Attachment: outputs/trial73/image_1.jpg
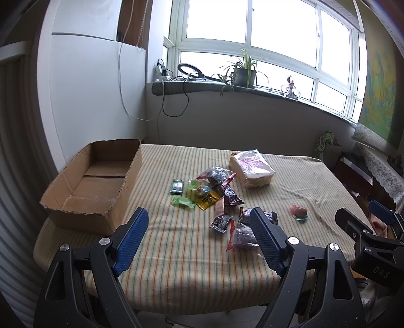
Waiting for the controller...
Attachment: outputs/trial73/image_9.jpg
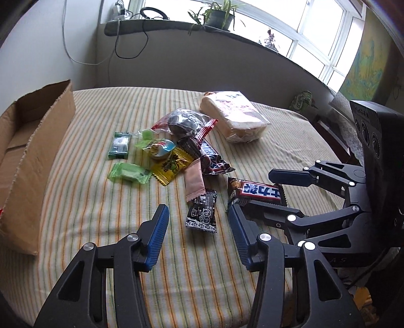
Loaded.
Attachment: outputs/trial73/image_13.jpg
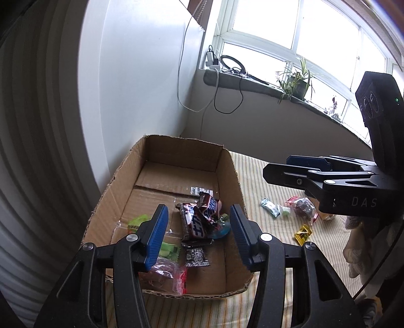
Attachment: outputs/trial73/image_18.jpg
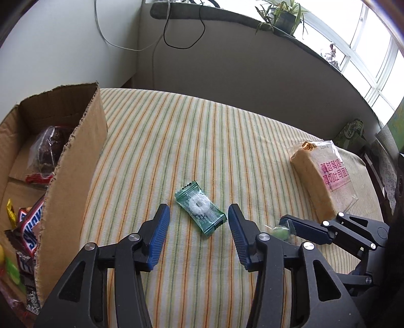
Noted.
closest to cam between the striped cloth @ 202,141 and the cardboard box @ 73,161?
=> the cardboard box
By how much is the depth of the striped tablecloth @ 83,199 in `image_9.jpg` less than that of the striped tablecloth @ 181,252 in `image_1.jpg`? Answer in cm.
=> 8.3 centimetres
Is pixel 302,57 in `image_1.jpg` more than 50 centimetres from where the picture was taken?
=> yes
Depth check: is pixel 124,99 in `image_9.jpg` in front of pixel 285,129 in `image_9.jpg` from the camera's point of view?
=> yes
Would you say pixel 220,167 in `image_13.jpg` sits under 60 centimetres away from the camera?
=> yes
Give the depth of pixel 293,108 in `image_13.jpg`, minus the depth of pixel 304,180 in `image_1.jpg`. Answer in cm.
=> 24.3 centimetres
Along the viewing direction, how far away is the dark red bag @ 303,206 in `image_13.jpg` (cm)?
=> approximately 25.1 centimetres
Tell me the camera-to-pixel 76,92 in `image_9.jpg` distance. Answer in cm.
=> approximately 24.2 centimetres
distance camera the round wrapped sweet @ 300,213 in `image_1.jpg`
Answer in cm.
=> approximately 25.6 centimetres
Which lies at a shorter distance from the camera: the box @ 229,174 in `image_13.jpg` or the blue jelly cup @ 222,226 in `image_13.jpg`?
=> the blue jelly cup
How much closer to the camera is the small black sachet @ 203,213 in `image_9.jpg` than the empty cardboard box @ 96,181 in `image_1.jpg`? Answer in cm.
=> 17.5 centimetres
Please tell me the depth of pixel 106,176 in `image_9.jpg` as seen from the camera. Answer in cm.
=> approximately 14.1 centimetres
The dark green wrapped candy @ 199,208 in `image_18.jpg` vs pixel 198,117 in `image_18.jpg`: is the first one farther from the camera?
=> no
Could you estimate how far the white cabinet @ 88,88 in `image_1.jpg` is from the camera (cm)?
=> approximately 31.4 centimetres
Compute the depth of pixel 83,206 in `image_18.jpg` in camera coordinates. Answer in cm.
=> approximately 9.9 centimetres
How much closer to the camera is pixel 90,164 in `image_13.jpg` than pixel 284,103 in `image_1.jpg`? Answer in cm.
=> 56.2 centimetres
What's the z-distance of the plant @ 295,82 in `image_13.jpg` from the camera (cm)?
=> approximately 55.3 centimetres
